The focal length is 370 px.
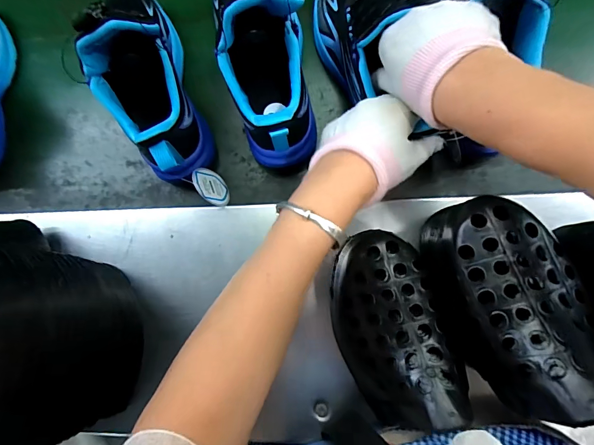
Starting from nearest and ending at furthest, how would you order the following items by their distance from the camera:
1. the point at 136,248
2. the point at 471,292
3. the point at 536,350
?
the point at 536,350 → the point at 471,292 → the point at 136,248

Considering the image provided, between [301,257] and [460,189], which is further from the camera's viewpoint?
[460,189]

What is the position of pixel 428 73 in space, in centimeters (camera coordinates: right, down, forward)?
(8.9, -10.3, 25.5)

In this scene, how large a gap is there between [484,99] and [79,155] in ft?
1.42

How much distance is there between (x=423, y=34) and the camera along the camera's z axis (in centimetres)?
26.6

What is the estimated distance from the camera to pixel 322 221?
25.7cm

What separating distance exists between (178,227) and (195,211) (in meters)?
0.03

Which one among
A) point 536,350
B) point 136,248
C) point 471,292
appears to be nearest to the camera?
point 536,350

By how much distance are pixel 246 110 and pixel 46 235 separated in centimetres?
26.9

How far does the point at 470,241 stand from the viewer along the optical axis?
0.861 ft

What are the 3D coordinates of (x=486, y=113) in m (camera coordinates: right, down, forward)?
(0.116, -0.068, 0.232)

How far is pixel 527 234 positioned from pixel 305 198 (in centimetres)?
15.3

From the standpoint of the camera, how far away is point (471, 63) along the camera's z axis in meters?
0.24

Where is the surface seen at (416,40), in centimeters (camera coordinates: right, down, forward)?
(8.6, -13.2, 26.8)

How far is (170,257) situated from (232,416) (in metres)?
0.21

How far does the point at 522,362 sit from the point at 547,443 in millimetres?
131

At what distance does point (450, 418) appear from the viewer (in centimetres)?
25.4

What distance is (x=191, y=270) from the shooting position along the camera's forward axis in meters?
0.40

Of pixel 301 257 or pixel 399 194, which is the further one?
pixel 399 194

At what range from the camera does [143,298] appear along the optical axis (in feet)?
1.29

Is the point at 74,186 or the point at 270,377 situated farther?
the point at 74,186

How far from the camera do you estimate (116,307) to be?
34.8 cm

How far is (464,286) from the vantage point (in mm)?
267
